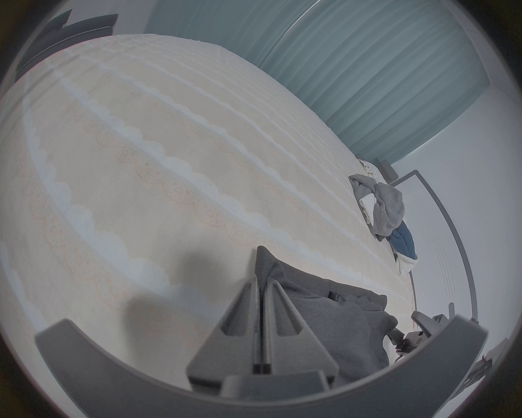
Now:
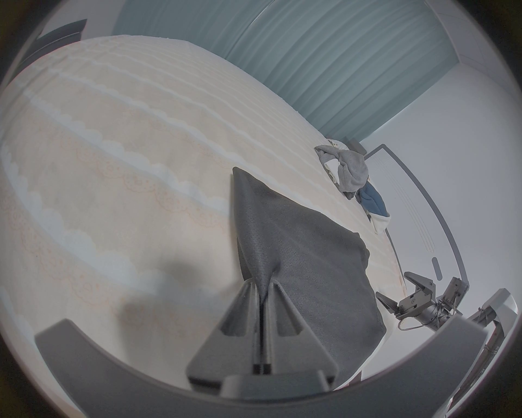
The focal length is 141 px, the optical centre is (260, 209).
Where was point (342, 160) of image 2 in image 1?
[379, 196]
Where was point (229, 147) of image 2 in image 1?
[252, 204]
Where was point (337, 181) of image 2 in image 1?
[370, 222]
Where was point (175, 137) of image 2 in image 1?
[172, 194]
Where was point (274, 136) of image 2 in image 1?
[310, 170]
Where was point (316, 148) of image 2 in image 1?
[350, 178]
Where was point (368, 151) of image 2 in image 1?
[399, 176]
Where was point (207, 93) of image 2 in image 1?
[232, 110]
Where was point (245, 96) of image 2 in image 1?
[278, 113]
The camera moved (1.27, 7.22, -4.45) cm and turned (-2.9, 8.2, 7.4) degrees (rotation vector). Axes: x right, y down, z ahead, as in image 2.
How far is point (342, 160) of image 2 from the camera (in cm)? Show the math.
Match in image 1: (379, 196)
Lens distortion: too large to triangulate
Depth ~ 45.0 cm
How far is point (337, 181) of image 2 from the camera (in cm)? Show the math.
Match in image 1: (370, 222)
Lens distortion: too large to triangulate
Depth ~ 42.3 cm
